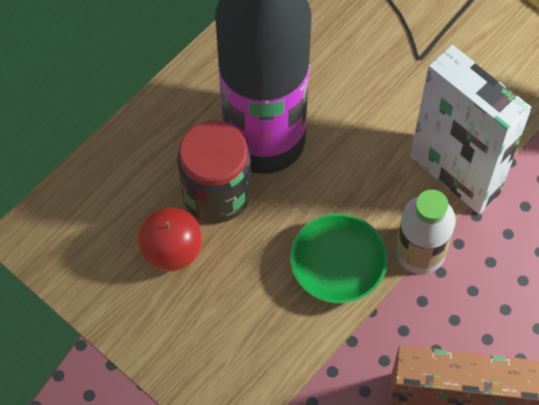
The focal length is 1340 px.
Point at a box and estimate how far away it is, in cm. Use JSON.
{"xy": [467, 128], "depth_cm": 127.7}
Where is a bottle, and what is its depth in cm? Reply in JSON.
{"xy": [424, 232], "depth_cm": 128.3}
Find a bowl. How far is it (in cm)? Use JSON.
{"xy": [338, 258], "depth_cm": 136.3}
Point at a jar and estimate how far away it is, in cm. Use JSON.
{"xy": [215, 171], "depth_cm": 129.8}
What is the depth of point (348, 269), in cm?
135.8
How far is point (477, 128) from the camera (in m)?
1.263
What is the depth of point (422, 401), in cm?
126.1
